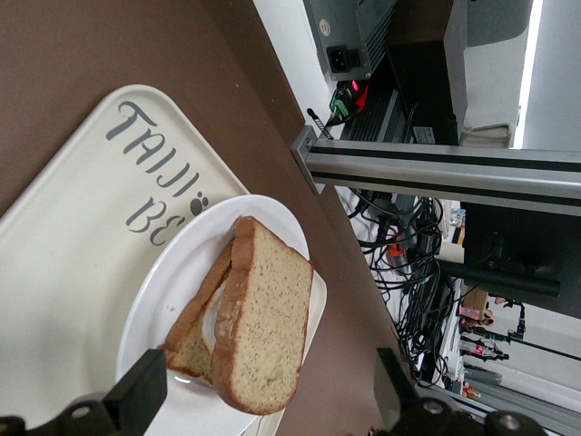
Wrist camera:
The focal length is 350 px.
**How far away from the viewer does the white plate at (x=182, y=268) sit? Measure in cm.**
approx. 27.6 cm

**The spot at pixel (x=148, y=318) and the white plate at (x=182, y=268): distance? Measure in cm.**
approx. 4.6 cm

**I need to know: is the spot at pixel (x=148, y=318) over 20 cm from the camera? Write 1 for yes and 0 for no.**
1

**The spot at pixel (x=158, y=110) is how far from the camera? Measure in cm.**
approx. 24.2 cm

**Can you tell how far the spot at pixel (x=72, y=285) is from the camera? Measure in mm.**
approx. 214 mm

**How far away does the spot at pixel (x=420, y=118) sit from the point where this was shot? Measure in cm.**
approx. 53.2 cm

